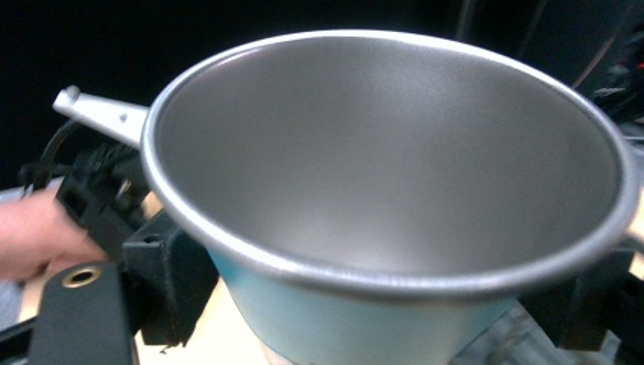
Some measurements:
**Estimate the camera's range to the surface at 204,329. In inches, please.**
9.8 inches

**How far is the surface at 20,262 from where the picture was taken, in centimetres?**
25.2 centimetres

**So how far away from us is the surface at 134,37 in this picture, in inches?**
18.0 inches

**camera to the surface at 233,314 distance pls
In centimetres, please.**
25.8 centimetres

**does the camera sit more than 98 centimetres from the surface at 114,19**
no

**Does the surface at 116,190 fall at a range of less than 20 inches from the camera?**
yes

